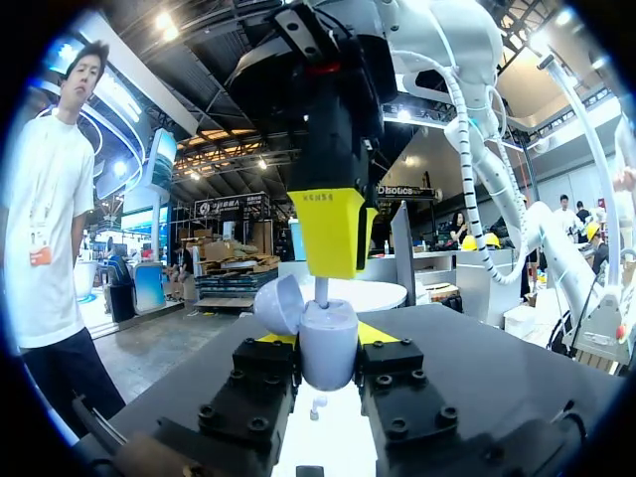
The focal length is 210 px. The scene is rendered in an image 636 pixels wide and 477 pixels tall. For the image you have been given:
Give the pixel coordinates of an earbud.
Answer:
[320, 290]

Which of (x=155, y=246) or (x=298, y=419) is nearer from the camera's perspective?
(x=298, y=419)

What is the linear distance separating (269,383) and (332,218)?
0.066 m

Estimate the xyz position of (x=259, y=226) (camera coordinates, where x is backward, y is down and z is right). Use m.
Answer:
(-5.215, -0.443, -1.750)

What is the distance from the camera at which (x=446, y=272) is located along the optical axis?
2193 millimetres

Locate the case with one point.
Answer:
(327, 343)

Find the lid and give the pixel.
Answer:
(279, 303)

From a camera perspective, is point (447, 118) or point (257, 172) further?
point (257, 172)

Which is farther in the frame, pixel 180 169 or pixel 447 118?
pixel 180 169

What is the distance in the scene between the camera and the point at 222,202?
17.172 ft

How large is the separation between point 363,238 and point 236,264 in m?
2.966

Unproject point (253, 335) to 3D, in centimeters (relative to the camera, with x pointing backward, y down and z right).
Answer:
(-46.6, 23.1, -18.5)

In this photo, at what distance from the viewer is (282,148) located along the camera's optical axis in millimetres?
5442

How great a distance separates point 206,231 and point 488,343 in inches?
237.05

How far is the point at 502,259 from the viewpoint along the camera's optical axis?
1424 millimetres

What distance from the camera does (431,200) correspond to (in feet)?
17.470

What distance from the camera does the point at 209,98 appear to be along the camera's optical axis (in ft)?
11.898

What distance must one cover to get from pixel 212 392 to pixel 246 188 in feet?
22.304

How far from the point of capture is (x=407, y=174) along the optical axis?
5.801m

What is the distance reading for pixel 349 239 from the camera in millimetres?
77
